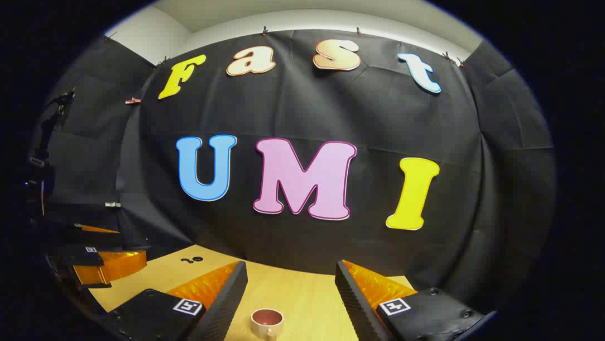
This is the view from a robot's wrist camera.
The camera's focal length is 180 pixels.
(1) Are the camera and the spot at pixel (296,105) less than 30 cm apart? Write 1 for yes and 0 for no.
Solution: 0
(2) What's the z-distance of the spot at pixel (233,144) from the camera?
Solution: 66.3 cm.
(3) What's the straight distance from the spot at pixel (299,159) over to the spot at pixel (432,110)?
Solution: 61.4 cm.
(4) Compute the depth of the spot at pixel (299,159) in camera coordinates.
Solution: 63.8 cm.
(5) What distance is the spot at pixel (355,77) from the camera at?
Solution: 61.4 cm.
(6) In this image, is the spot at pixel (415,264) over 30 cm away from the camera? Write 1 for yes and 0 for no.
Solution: 1
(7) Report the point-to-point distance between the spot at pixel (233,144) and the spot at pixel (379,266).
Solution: 83.8 cm.
